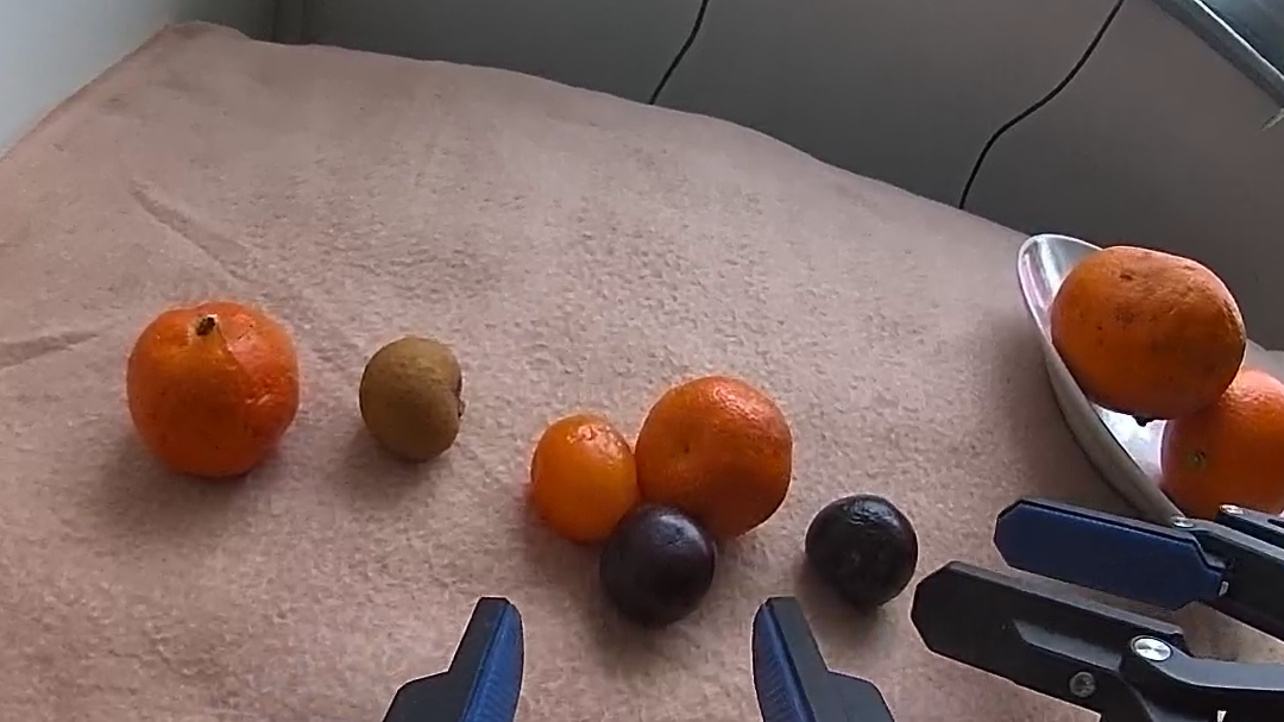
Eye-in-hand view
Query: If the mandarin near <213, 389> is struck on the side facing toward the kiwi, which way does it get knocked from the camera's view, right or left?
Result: left
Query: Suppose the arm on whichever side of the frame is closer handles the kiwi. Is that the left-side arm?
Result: yes
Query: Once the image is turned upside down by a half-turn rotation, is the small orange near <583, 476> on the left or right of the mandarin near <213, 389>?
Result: left
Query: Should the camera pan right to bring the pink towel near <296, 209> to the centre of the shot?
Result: no
